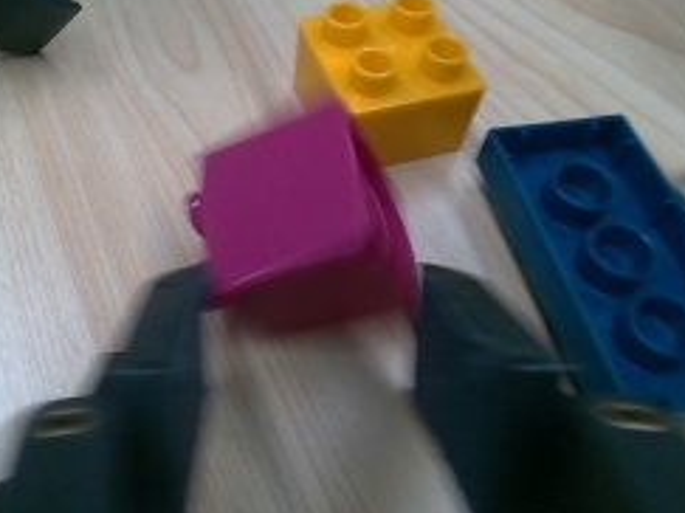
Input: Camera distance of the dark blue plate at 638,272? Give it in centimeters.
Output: Estimated at 12.4 cm.
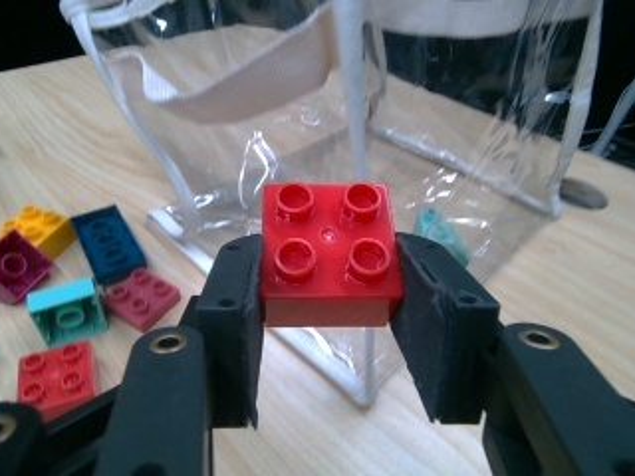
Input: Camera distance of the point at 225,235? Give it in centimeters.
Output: Estimated at 30.1 cm.
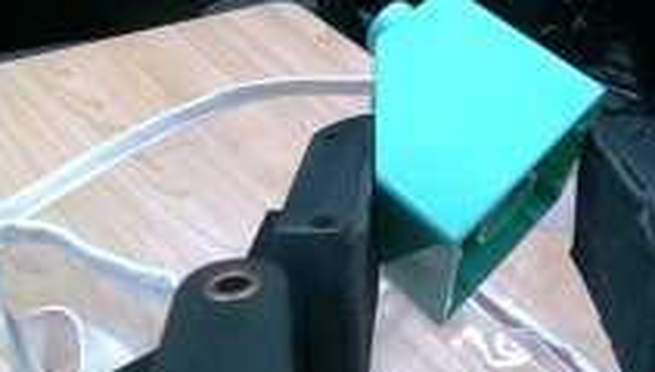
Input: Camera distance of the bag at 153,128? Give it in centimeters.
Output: Estimated at 30.8 cm.
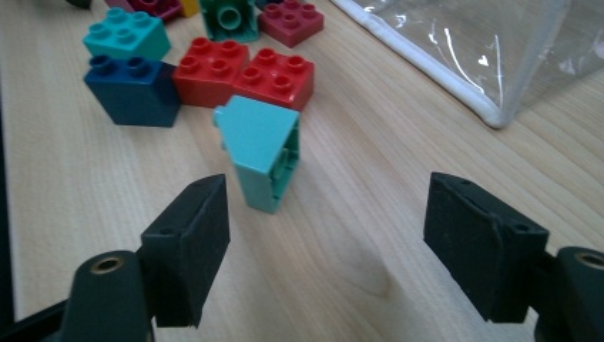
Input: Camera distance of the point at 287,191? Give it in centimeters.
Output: Estimated at 13.8 cm.
